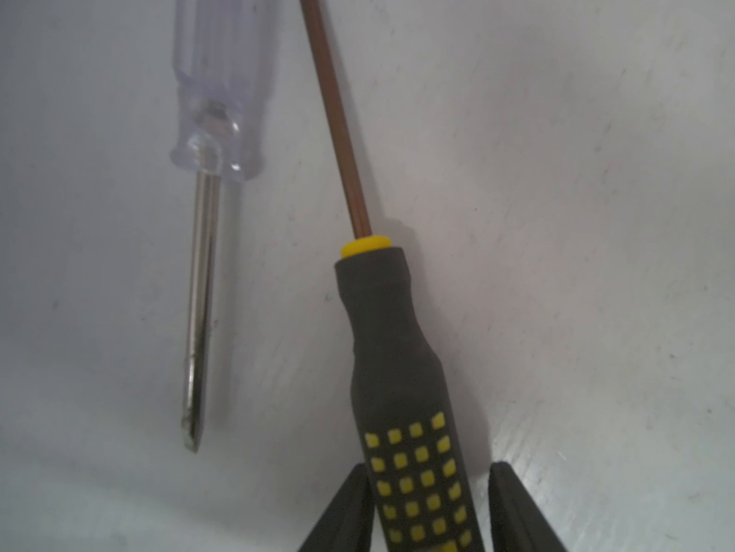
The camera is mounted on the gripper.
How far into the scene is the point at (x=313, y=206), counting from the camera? 0.091 metres
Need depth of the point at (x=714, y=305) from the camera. 0.083 metres
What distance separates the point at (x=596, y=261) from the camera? 0.086 metres
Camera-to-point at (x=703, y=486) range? 0.085 metres
